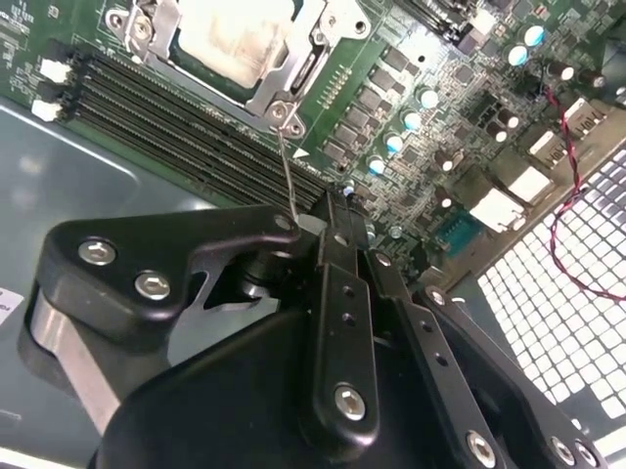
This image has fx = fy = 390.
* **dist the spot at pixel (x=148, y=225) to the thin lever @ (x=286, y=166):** 12.9 cm.
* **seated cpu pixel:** (x=236, y=34)
